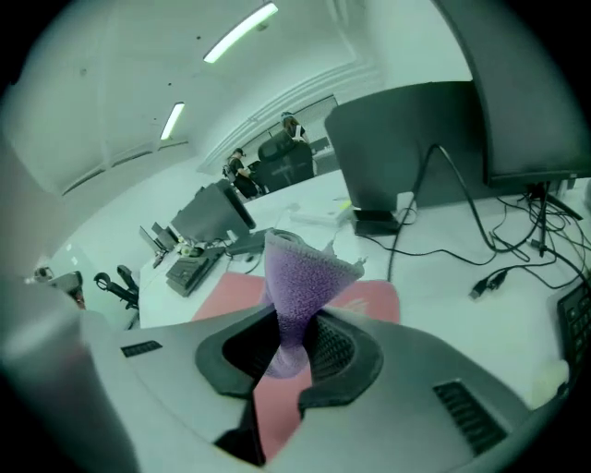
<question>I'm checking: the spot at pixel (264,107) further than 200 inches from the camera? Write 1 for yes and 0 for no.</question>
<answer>0</answer>
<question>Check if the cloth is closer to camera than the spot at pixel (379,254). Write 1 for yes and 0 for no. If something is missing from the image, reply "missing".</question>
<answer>1</answer>
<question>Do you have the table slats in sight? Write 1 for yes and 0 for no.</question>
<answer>0</answer>
